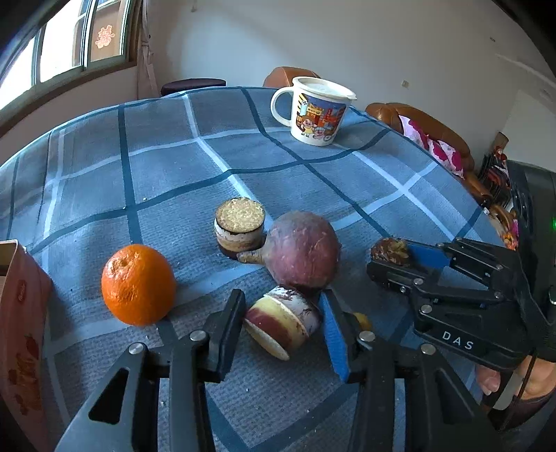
Q: Estimate how far from the lens the point at (435,341) is. Measure in m.
A: 0.084 m.
Q: Range to the point at (393,143) in m?
A: 0.297 m.
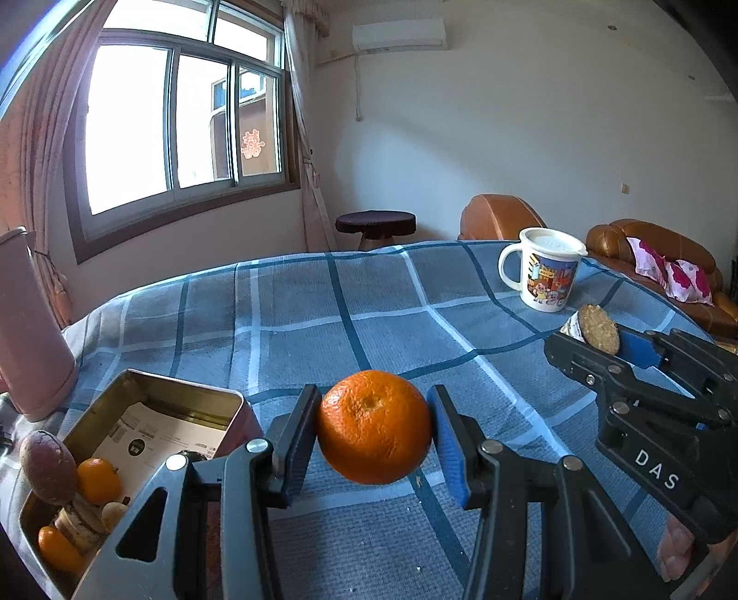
Q: Estimate how far from the lens the point at (173,198) is. Measure in m.
A: 1.062 m.
Q: Range to the point at (547,208) in m?
A: 2.007 m.
